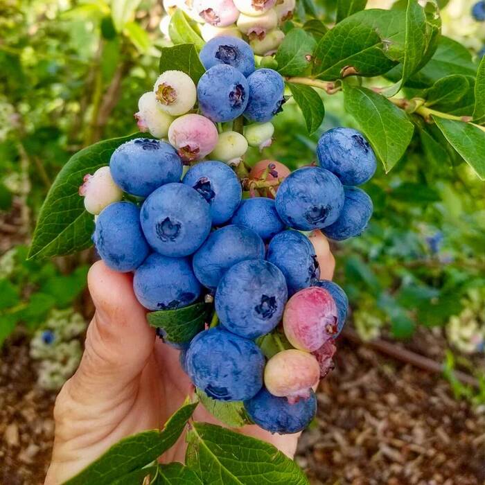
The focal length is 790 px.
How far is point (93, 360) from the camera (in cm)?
25.3
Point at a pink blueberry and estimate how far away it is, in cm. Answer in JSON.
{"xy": [310, 319], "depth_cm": 19.1}
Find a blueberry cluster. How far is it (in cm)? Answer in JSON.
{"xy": [235, 233], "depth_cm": 19.8}
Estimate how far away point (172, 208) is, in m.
0.193
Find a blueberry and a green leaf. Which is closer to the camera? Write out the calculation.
Blueberry: at (225, 365), depth ≈ 19.0 cm
Green leaf: at (68, 204), depth ≈ 23.0 cm
Compare the depths: 19.0 < 23.0
Closer to the camera: blueberry
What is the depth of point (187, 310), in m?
0.200
